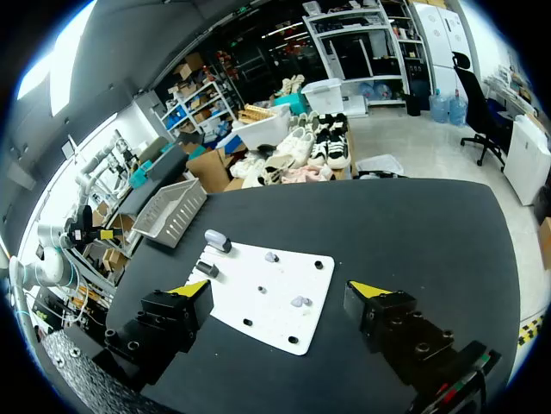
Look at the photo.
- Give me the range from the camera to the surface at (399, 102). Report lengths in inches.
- 74.8 in
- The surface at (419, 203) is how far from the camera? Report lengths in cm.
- 26.8 cm
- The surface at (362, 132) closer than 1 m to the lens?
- no
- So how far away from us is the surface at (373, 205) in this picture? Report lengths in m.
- 0.314 m
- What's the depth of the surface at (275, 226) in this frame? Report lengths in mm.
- 381 mm
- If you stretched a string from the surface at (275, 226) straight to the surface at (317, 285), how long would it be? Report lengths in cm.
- 16.4 cm
